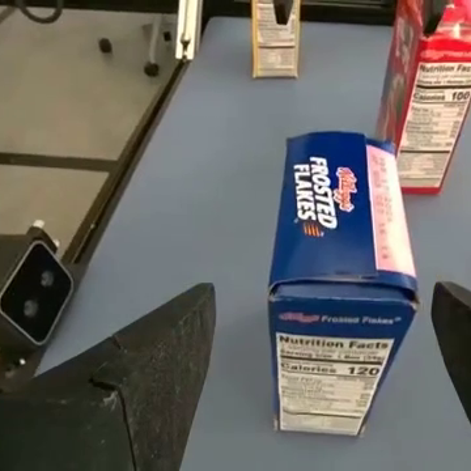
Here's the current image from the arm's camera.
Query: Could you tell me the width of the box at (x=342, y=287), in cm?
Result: That'd be about 4.1 cm.
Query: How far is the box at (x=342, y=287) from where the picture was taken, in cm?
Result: 12.0 cm.
